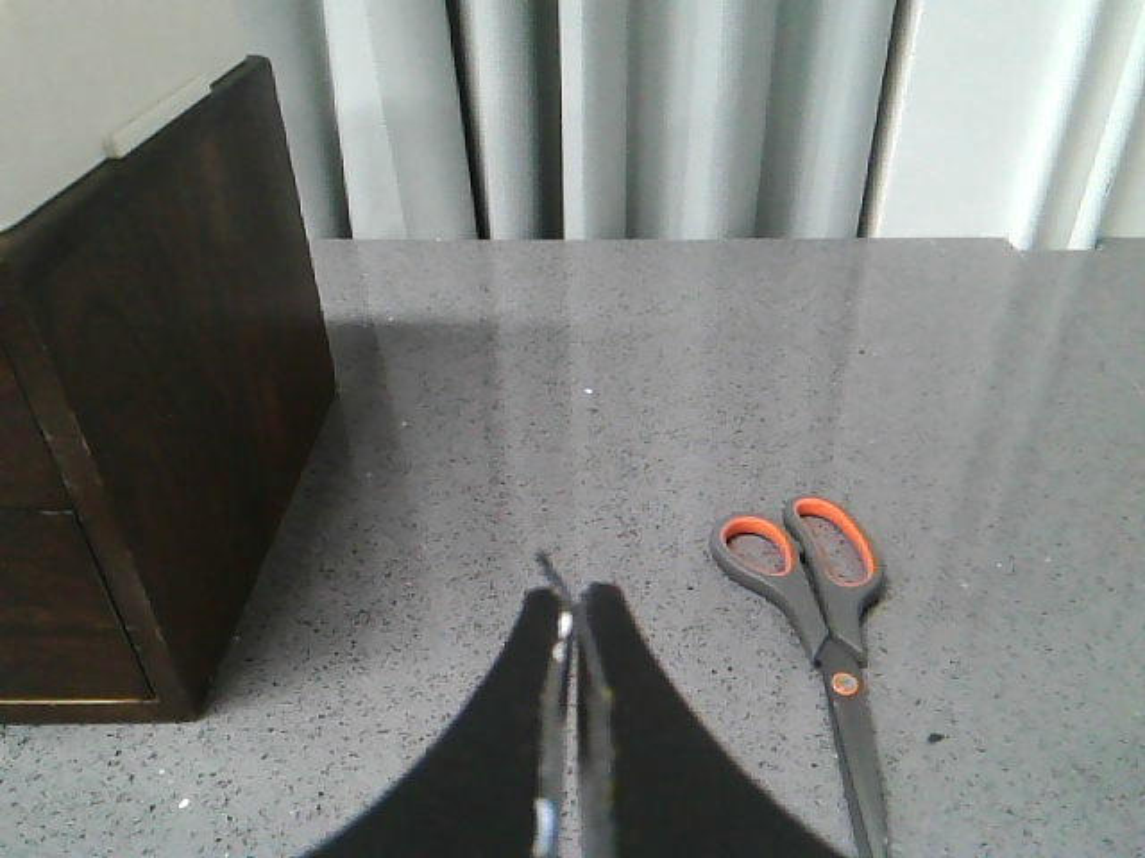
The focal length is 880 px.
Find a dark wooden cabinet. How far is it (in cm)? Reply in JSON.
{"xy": [178, 358], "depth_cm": 34.2}
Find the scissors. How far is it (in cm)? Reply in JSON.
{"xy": [829, 619], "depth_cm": 39.3}
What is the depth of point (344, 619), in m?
0.409
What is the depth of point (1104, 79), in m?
0.653
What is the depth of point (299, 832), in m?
0.326
